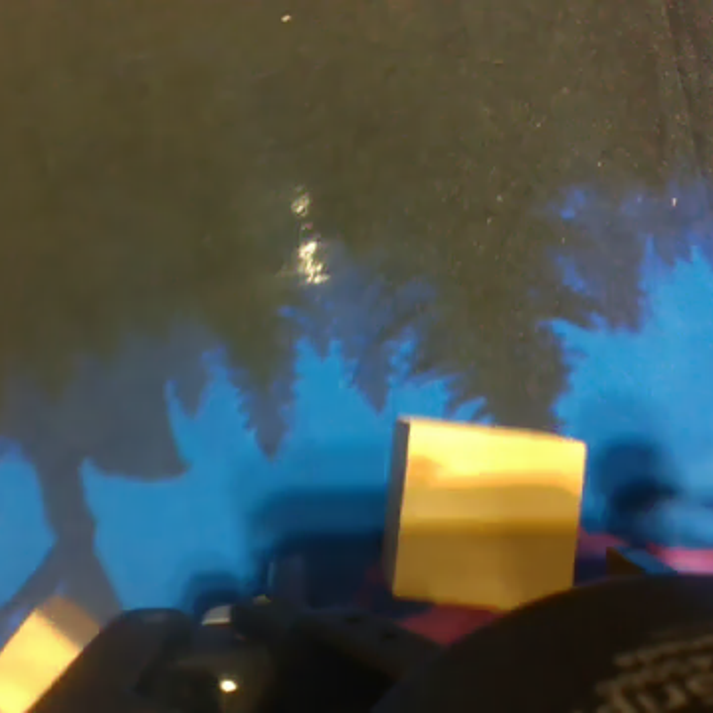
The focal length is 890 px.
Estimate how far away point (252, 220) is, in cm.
30.6
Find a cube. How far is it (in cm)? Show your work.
Location: (484, 482)
Endpoints: (388, 506), (577, 527)
Apparent size = √((577 − 388)² + (527 − 506)²) = 190 px
Physical size ≈ 5.4 cm
Distance = focal length × physical size ÷ apparent size = 890 × 5.4 ÷ 190 = 25.3 cm
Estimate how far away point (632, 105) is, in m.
0.308
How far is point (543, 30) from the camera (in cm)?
30.8
